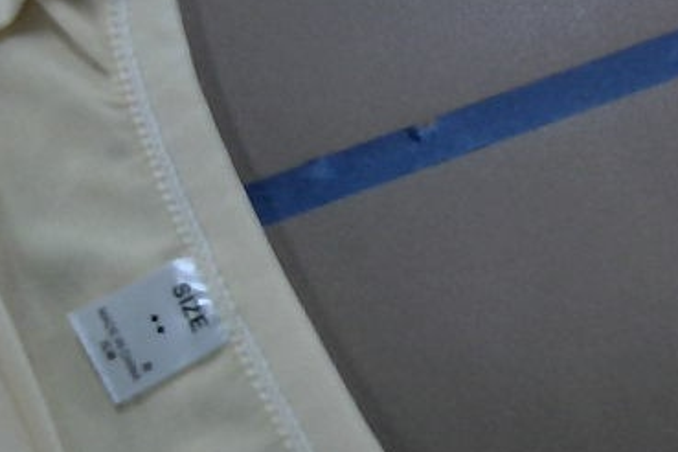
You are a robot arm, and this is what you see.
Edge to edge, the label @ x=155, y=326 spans 2.7 centimeters.
